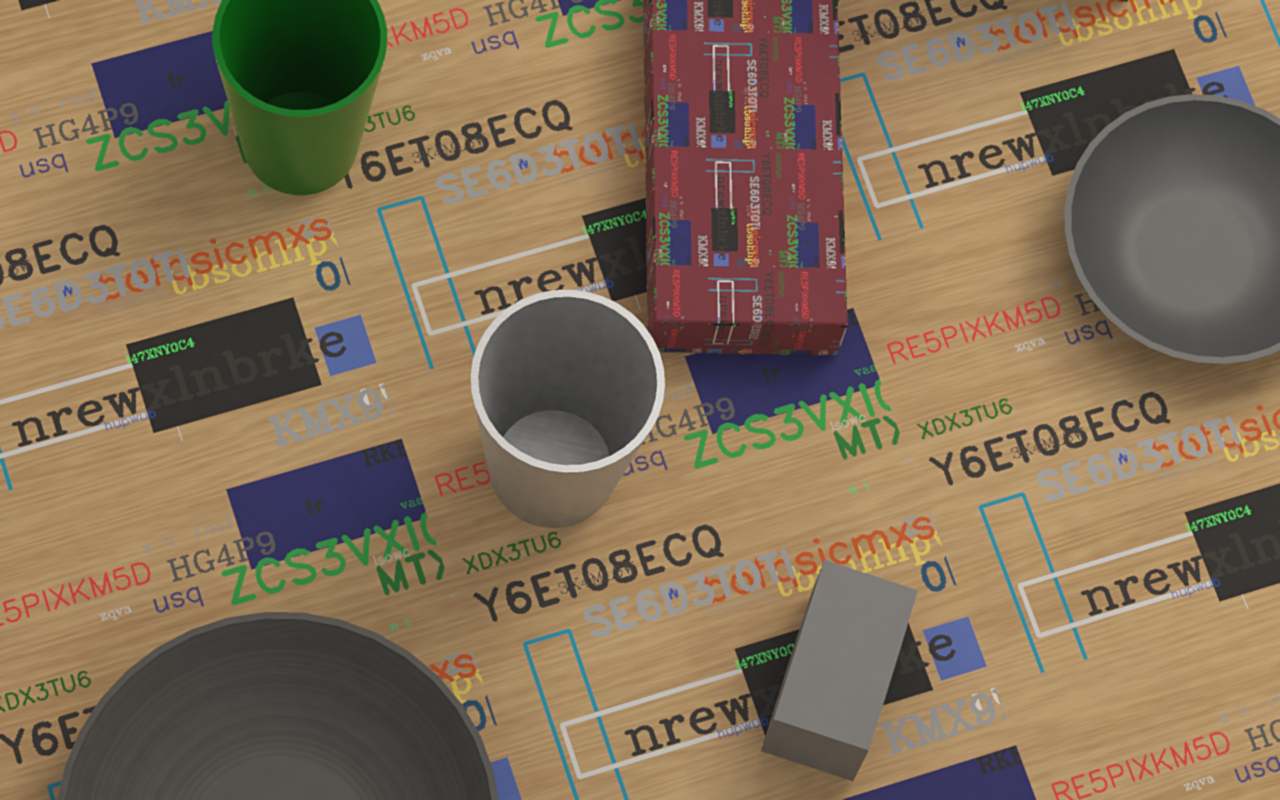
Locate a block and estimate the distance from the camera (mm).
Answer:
(839, 670), 1733 mm

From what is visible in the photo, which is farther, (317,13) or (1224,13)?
(1224,13)

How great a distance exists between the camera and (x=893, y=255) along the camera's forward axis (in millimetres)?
1856

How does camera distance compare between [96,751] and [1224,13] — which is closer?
[96,751]

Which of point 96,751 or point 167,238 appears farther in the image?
point 167,238

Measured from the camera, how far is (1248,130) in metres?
1.864

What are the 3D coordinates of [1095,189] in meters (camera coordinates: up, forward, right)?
(0.095, 1.855, 0.206)

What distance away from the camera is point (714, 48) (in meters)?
1.840

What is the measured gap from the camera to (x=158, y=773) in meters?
1.738

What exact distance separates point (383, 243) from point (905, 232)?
0.237 meters

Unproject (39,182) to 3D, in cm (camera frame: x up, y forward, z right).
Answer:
(9.8, 183.6, -26.9)

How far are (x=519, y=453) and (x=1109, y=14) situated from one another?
1.306 feet

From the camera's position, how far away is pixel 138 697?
172.4 cm

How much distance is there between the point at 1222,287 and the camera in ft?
6.098

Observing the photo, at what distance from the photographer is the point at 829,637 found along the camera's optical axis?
1737mm

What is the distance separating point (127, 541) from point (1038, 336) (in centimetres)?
41.8

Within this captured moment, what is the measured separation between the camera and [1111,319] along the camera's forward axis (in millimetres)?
1817

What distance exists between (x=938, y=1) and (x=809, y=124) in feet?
0.369
